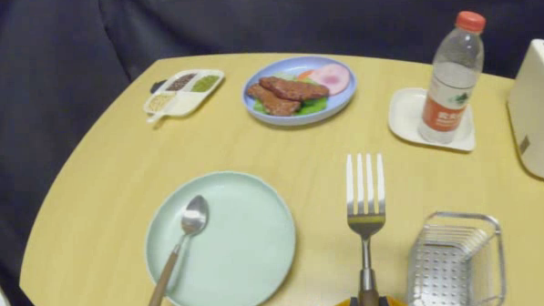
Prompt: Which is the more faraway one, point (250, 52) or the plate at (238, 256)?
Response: point (250, 52)

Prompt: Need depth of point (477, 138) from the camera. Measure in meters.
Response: roughly 0.382m

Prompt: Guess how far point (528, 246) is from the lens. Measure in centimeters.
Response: roughly 24.2cm

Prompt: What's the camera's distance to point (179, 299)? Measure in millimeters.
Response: roughly 304mm

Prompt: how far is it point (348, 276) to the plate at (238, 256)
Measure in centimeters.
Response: roughly 13.5cm

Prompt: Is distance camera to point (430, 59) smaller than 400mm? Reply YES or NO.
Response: NO

